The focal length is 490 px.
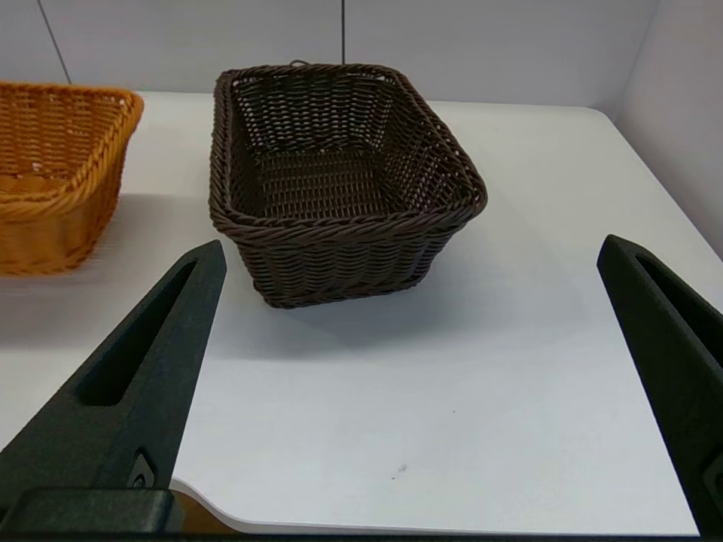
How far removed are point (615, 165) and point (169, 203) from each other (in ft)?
1.717

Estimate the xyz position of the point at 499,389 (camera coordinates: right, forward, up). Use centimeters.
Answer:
(9.4, 32.9, -8.1)

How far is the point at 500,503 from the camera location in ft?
0.876

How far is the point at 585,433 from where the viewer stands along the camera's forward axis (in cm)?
30.1

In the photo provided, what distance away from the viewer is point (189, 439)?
296mm

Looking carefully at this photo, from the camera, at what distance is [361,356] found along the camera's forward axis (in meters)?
0.351

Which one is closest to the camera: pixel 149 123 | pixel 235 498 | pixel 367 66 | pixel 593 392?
pixel 235 498

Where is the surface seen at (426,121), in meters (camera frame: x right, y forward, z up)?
(0.059, 0.441, 0.136)

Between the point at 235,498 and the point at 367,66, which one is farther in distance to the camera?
the point at 367,66

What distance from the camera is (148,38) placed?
672 millimetres

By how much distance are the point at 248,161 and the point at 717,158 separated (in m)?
0.485

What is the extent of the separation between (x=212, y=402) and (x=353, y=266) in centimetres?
13.5

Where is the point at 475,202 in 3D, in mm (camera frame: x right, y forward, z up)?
(80, 340, 48)

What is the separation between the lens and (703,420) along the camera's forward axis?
82 millimetres

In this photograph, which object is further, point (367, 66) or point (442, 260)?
point (367, 66)

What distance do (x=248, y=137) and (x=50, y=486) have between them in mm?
511

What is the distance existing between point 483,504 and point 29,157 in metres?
0.502

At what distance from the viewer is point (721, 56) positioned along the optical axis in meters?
0.499

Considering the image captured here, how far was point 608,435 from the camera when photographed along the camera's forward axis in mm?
301

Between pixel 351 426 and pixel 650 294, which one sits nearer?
pixel 650 294

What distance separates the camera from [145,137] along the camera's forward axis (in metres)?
0.632

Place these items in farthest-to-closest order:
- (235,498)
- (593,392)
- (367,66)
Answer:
(367,66) → (593,392) → (235,498)

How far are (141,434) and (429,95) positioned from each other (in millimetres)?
715
